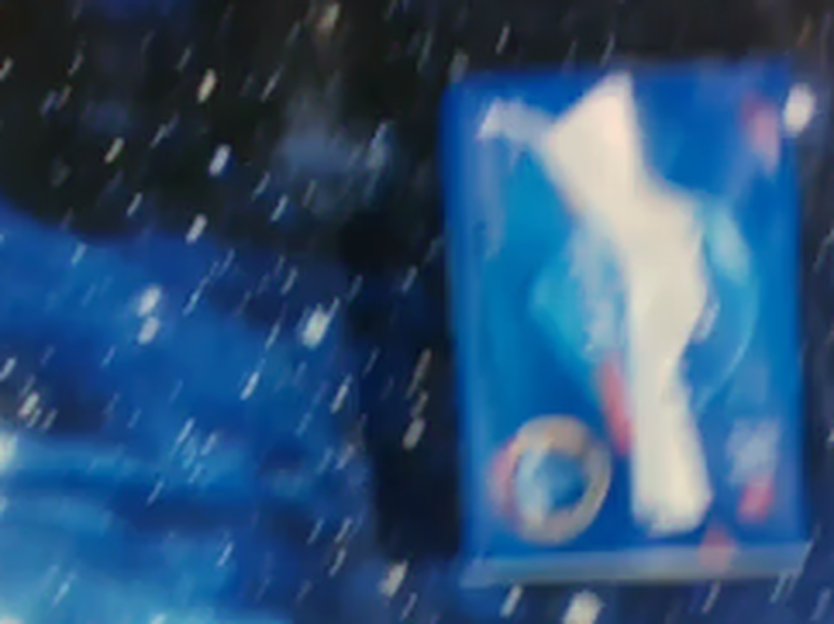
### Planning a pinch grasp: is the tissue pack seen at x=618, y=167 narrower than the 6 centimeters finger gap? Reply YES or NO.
NO

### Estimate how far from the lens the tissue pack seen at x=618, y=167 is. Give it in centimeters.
Approximately 41.3 centimeters.

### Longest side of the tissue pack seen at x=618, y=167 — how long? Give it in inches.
Best guess, 5.4 inches.

